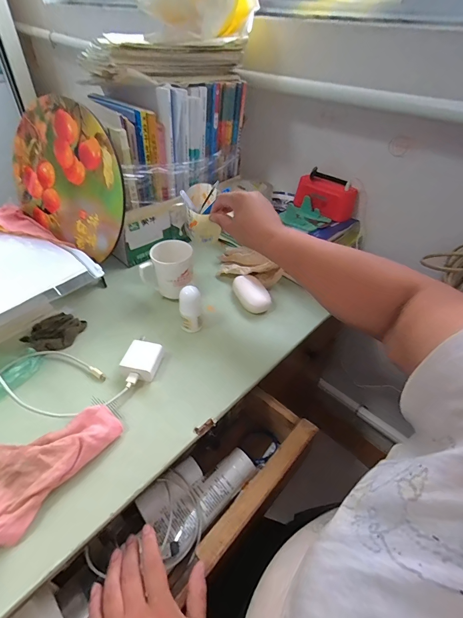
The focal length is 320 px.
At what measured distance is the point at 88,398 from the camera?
1.459ft

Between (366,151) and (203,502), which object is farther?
(366,151)

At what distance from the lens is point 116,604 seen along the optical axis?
12.26 inches

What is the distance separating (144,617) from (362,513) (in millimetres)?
231

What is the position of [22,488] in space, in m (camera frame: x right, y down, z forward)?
(-0.224, 0.193, 0.338)

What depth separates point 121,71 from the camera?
0.529m

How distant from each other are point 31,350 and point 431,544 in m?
0.526

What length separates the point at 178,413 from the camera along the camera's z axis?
433mm

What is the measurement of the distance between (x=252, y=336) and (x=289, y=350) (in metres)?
0.071

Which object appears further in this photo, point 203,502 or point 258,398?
point 258,398

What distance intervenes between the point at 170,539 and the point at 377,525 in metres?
0.307

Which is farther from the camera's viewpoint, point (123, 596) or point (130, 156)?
point (130, 156)

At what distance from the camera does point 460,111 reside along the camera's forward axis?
490 mm

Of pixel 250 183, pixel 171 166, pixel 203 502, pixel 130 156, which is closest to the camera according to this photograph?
pixel 203 502

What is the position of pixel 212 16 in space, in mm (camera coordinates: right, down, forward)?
(-33, -516, 557)

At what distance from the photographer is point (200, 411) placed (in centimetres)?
43.6

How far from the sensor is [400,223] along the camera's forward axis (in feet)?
2.596

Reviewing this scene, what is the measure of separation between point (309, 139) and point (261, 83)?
159mm

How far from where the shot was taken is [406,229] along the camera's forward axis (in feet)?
2.617

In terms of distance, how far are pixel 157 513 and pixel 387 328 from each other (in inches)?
16.51

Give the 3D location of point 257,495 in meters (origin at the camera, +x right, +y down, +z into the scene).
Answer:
(0.034, 0.249, 0.420)

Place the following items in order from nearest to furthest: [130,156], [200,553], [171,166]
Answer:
[200,553] < [130,156] < [171,166]

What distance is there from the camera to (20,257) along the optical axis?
0.477 m
